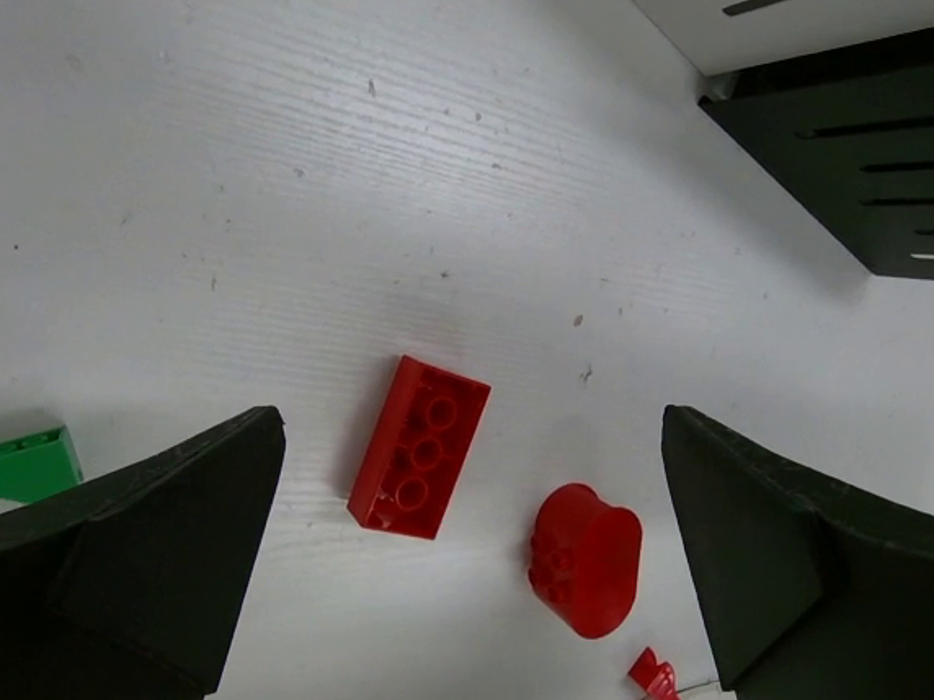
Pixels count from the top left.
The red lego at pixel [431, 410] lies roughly 9.5 cm from the fingertips.
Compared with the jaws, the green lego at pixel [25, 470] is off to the left.
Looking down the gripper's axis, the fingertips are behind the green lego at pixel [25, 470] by 0.6 cm.
